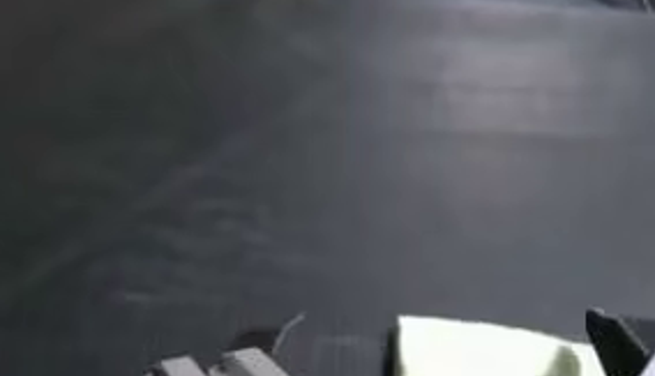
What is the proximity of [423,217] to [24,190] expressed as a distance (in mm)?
137

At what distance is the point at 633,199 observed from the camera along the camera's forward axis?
281 mm

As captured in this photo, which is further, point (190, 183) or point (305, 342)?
point (190, 183)

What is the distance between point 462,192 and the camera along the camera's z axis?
281 mm

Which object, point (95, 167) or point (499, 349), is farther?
point (95, 167)

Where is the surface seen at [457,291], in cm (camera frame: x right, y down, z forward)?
(4.3, 3.4, 24.5)

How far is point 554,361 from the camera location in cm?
24.4

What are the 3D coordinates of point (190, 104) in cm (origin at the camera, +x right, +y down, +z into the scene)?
(-5.4, -3.4, 31.3)

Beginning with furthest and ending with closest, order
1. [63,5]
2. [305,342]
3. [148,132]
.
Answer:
[63,5]
[148,132]
[305,342]

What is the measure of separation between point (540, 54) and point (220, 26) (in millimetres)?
152

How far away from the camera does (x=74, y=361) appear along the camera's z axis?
223 millimetres

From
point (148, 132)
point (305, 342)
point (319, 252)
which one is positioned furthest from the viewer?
point (148, 132)

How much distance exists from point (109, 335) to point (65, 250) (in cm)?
3.9

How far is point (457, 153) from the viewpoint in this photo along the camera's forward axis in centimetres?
29.8

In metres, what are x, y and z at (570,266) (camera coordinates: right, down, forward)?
(0.084, 0.027, 0.255)

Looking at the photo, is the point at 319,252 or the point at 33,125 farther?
the point at 33,125

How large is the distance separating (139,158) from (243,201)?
4.5cm

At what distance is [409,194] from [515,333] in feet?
0.21

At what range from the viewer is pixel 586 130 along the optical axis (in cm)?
31.2

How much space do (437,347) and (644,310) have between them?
0.229 ft

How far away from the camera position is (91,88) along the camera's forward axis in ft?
1.04

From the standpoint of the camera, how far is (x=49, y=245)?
10.01 inches

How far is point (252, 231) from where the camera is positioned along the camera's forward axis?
0.26 meters
